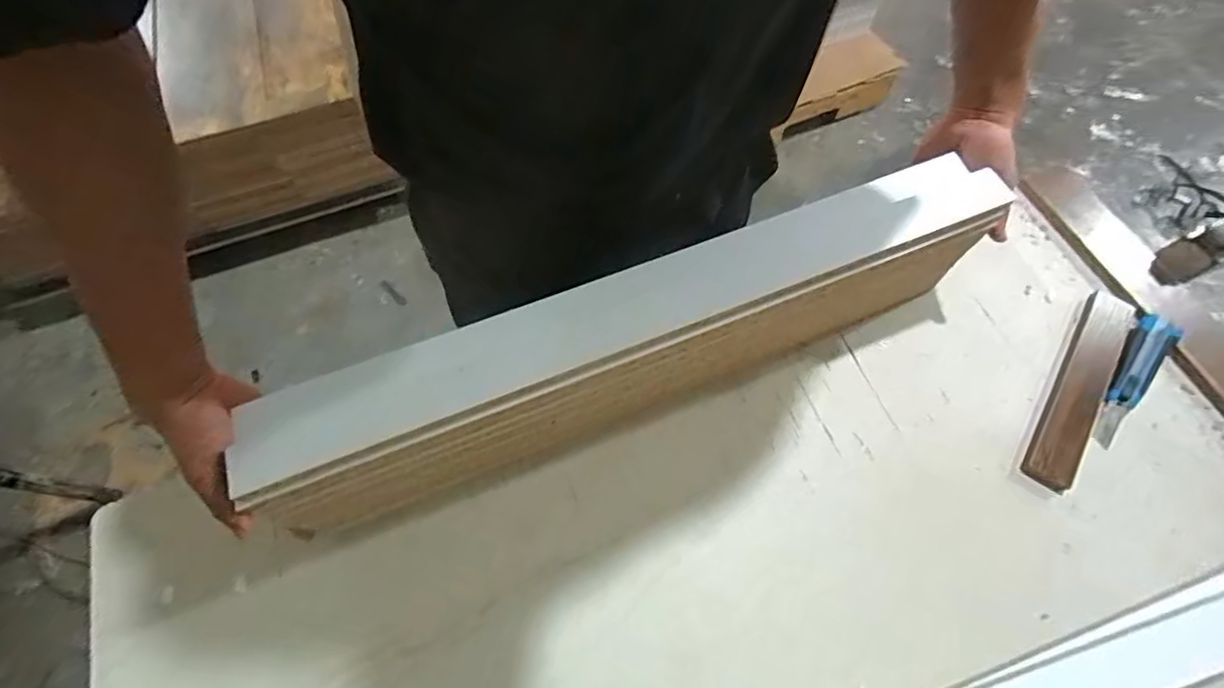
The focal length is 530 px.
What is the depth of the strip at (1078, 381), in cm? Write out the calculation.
Opposite edges: (1114, 296), (1041, 485)
True size across the line of sight ~ 23.5 cm
Apparent size = sqrt((1114 - 1041)**2 + (485 - 296)**2) = 203 px
Distance from the camera = focal length * true size / apparent size = 530 * 23.5 / 203 = 61.4 cm
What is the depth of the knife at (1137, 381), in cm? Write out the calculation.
Opposite edges: (1167, 320), (1092, 437)
True size across the line of sight ~ 15.7 cm
Apparent size = sqrt((1167 - 1092)**2 + (437 - 320)**2) = 139 px
Distance from the camera = focal length * true size / apparent size = 530 * 15.7 / 139 = 59.9 cm
